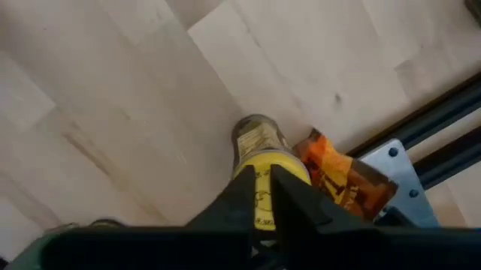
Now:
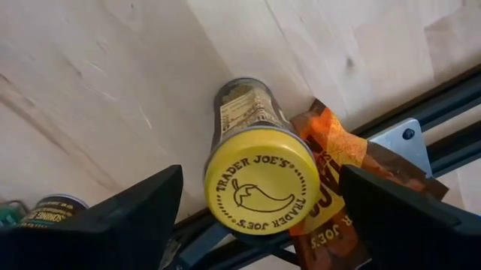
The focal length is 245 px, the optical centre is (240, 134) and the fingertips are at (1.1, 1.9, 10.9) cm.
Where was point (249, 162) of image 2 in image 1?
[260, 176]
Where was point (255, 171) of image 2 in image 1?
[264, 182]
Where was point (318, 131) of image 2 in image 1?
[315, 153]
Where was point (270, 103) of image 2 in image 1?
[275, 133]
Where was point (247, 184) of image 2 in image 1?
[260, 190]
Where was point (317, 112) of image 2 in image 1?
[315, 138]
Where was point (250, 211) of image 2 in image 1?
[264, 211]
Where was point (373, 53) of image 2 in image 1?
[356, 89]
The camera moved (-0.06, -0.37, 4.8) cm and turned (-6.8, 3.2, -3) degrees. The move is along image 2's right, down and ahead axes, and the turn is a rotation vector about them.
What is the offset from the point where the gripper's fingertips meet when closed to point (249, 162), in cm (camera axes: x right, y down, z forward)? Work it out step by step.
Same point in image 1: (260, 176)
Lens distortion: small
Corrected for the turn = (260, 176) rotated by (6.8, -3.2, 3) degrees = (245, 147)
Disparity in y = 147 − 162 = -15 px
Pixels from centre = 147 − 134 = 13 px
Depth = (focal length × move down − pixels from centre × move ahead) ÷ disparity = (245 × (-0.37) − 13 × 4.8) ÷ (-15) = (-90.65 − 62.4) ÷ (-15) = -153.05 ÷ (-15) = 10.2 cm
Right of the camera = (x − centre x) × depth ÷ focal length = (249 − 240) × 10.2 ÷ 245 = 0.4 cm
Down from the camera = (y − centre y) × depth ÷ focal length = (162 − 134) × 10.2 ÷ 245 = 1.2 cm
Offset = (right, down, depth) − fingertips = (0.4, 1.2, 10.2) − (1.1, 1.9, 10.9) = (-0.7, -0.7, -0.7) cm
Between the fingers? yes
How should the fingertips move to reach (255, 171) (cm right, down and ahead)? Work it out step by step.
Same point in image 1: (264, 182)
Lens distortion: small
Corrected for the turn = (264, 182) rotated by (6.8, -3.2, 3) degrees = (248, 153)
Disparity in y = 153 − 171 = -18 px
Pixels from centre = 153 − 134 = 19 px
Depth = (focal length × move down − pixels from centre × move ahead) ÷ disparity = (245 × (-0.37) − 19 × 4.8) ÷ (-18) = (-90.65 − 91.2) ÷ (-18) = -181.85 ÷ (-18) = 10.1 cm
Right of the camera = (x − centre x) × depth ÷ focal length = (255 − 240) × 10.1 ÷ 245 = 0.6 cm
Down from the camera = (y − centre y) × depth ÷ focal length = (171 − 134) × 10.1 ÷ 245 = 1.5 cm
Offset = (right, down, depth) − fingertips = (0.6, 1.5, 10.1) − (1.1, 1.9, 10.9) = (-0.5, -0.4, -0.8) cm
Between the fingers? yes
